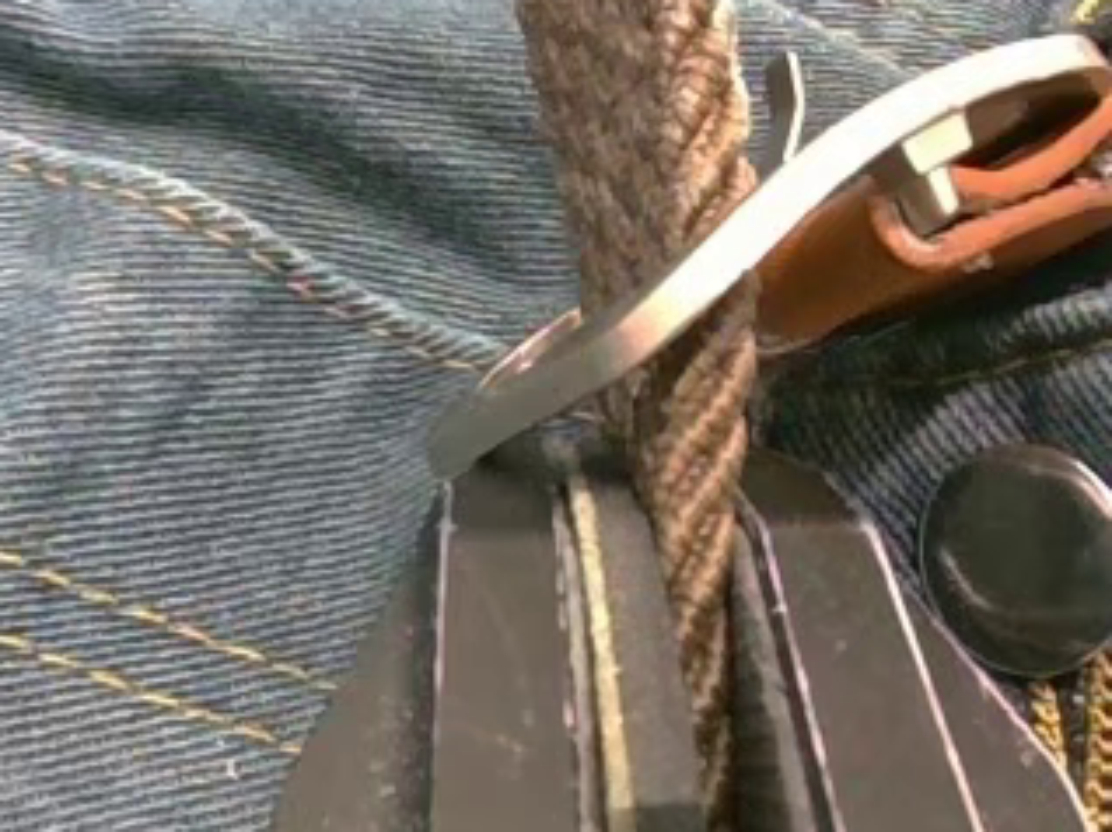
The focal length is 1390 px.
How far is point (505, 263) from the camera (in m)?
0.110
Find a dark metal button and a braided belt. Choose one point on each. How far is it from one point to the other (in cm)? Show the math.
Dark metal button: pixel (1033, 561), depth ≈ 9.0 cm
Braided belt: pixel (634, 103), depth ≈ 7.4 cm
Gap in the image plane ≈ 3.8 cm
Depth gap = 9.0 − 7.4 = 1.6 cm
Distance = √(gap in the image plane² + depth gap²) = √(3.8² + 1.6²) = 4.1 cm
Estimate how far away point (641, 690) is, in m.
0.065
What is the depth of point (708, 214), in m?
0.073
